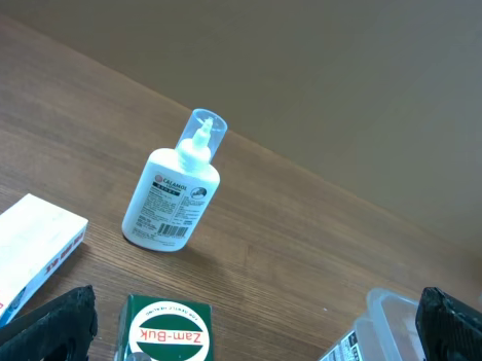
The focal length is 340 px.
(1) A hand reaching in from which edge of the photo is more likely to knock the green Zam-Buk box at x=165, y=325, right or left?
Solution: left
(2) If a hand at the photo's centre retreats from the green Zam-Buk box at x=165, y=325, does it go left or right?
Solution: right
